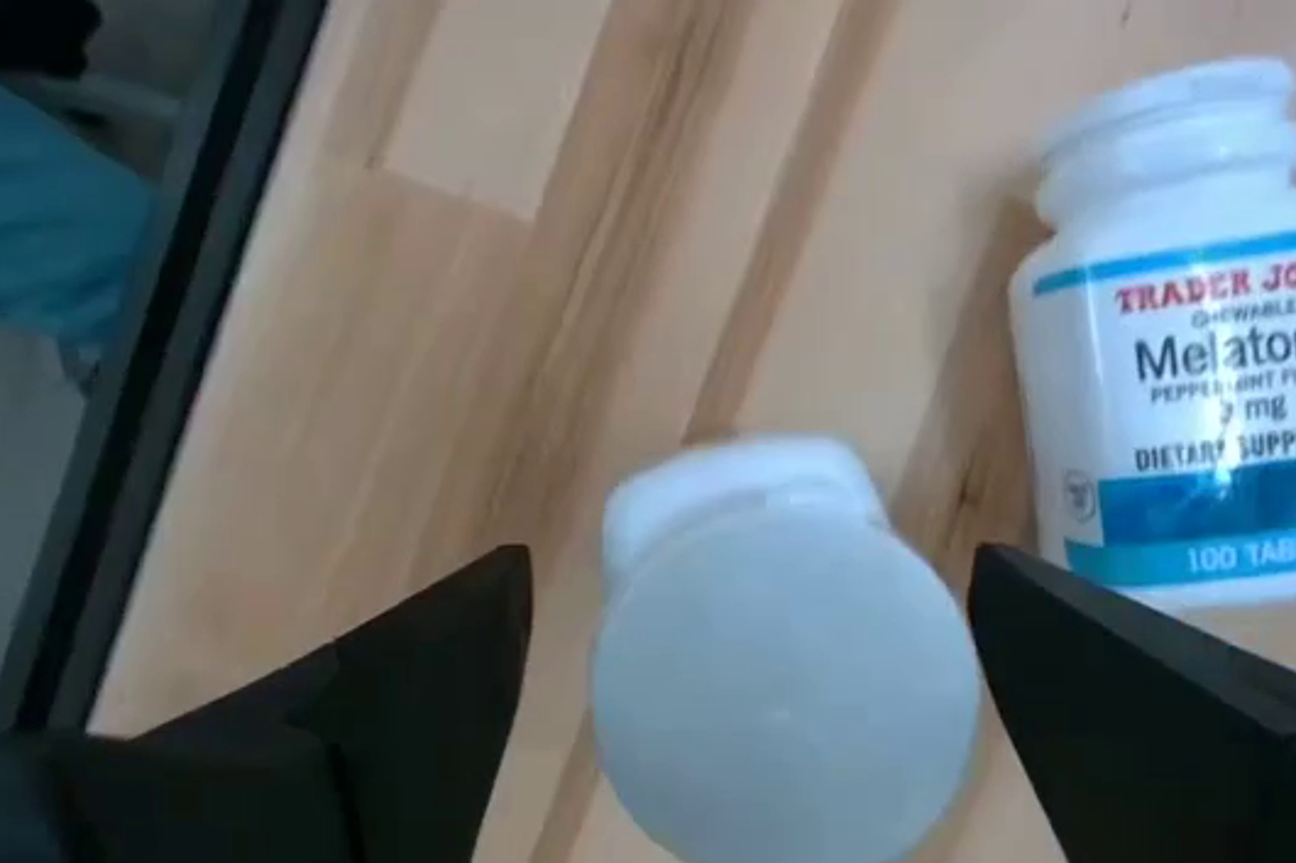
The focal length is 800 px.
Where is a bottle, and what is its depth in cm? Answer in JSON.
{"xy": [1201, 309], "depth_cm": 11.7}
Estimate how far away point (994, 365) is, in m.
0.156
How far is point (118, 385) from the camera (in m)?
0.159
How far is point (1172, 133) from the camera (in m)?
0.119
